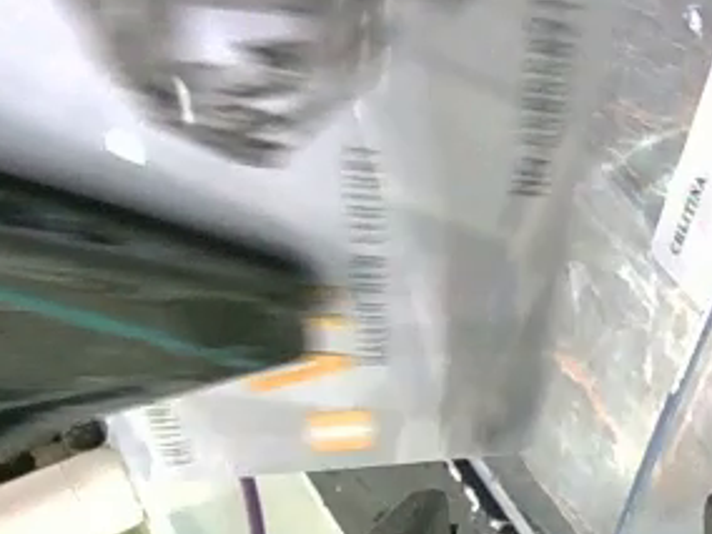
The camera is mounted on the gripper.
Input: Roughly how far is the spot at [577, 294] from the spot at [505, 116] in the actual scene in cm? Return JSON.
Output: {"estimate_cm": 15.2}
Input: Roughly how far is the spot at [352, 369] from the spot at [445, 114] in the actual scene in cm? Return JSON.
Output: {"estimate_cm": 4.0}
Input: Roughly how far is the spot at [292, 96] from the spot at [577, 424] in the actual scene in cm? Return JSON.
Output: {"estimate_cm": 18.3}
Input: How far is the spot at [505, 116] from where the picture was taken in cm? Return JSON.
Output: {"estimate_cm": 10.0}
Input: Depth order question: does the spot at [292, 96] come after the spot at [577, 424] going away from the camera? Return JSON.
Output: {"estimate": false}
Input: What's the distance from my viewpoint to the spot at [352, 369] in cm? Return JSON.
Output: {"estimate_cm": 13.0}
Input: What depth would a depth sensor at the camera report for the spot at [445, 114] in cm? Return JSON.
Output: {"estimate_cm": 10.0}
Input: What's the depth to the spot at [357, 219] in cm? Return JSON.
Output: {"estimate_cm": 11.0}
